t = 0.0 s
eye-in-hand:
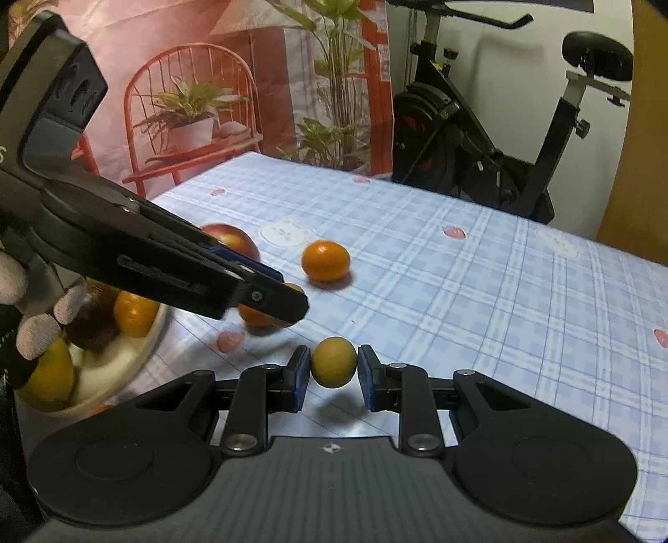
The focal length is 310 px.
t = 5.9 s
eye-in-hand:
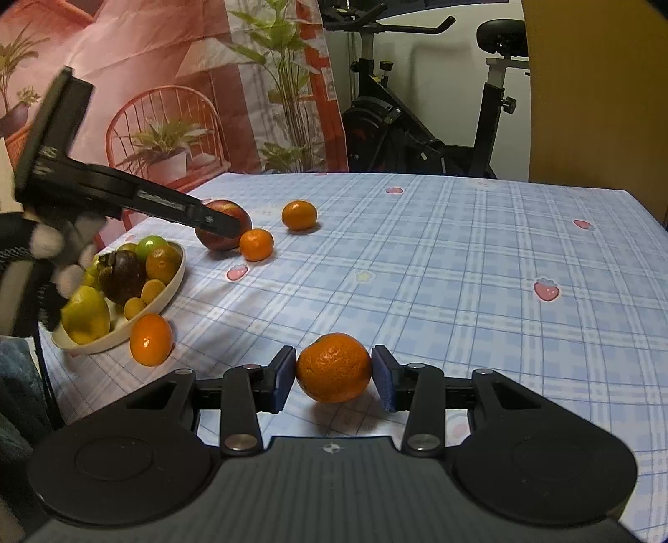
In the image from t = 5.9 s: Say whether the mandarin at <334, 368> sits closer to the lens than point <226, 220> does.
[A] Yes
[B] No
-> [A] Yes
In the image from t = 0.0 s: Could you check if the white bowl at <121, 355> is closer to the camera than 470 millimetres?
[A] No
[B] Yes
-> [B] Yes
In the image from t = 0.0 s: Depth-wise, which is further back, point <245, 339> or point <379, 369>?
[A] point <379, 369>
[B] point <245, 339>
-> [B] point <245, 339>
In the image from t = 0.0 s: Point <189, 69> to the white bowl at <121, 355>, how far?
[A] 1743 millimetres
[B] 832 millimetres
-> [B] 832 millimetres
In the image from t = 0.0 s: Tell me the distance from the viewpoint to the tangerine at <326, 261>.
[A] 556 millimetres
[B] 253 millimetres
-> [B] 253 millimetres
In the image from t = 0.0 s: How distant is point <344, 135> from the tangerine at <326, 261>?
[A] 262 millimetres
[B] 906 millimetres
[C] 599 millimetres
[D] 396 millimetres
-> [B] 906 millimetres
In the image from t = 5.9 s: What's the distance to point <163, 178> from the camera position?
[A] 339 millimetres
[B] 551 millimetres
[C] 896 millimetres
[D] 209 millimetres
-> [C] 896 millimetres
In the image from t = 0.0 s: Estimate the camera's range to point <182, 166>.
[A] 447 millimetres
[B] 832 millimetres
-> [B] 832 millimetres
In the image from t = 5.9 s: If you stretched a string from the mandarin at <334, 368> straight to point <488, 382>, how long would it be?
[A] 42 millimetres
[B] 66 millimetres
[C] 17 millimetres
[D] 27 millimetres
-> [B] 66 millimetres
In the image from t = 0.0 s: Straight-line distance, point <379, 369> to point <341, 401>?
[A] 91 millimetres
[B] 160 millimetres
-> [A] 91 millimetres
